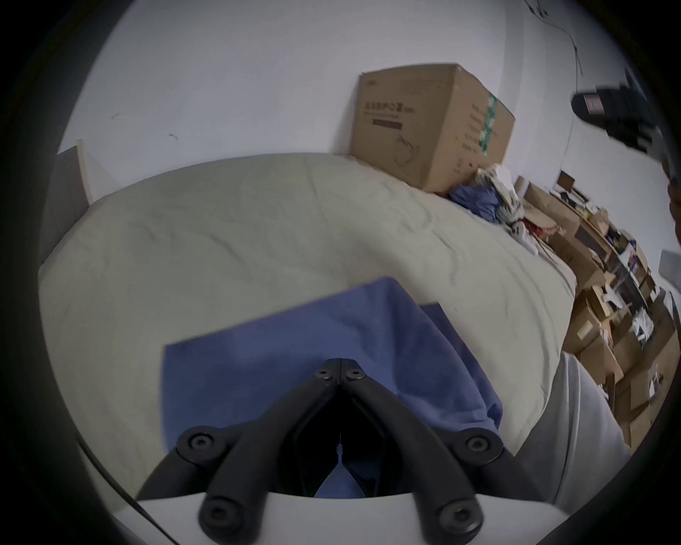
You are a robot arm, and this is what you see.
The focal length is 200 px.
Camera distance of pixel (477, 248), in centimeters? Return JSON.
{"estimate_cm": 37.3}

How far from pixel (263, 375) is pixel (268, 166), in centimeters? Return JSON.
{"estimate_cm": 70.5}

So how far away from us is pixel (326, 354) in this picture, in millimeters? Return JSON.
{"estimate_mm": 164}

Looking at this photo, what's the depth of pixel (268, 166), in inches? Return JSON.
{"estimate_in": 24.8}

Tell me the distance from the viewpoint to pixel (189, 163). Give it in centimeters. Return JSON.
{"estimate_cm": 68.8}

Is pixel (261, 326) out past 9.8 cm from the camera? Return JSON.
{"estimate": true}

